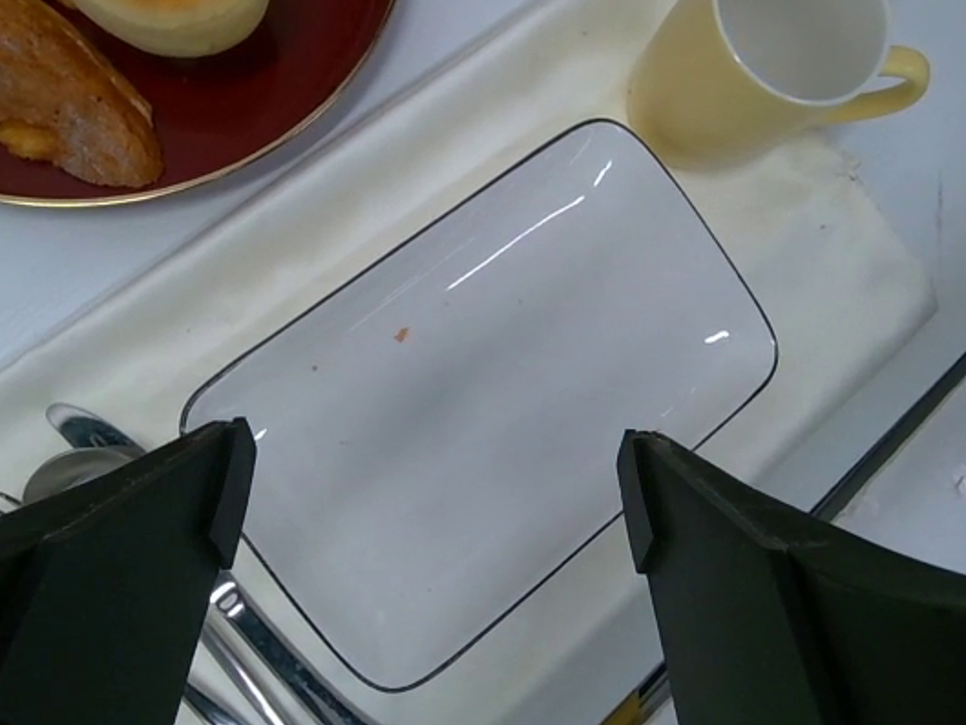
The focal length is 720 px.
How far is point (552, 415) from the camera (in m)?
0.34
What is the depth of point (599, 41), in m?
0.36
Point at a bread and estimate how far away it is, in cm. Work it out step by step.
Position in the image: (28, 83)
Edges: (7, 149), (101, 55)
Span in the image = √((101 - 7)² + (149 - 55)²) = 133 px
Actual span ≈ 5.7 cm
Distance = focal length · actual span / span in the image = 720 · 5.7 / 133 = 30.9 cm
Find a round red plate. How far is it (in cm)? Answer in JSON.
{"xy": [231, 106], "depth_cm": 32.9}
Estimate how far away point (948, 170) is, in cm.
41.5
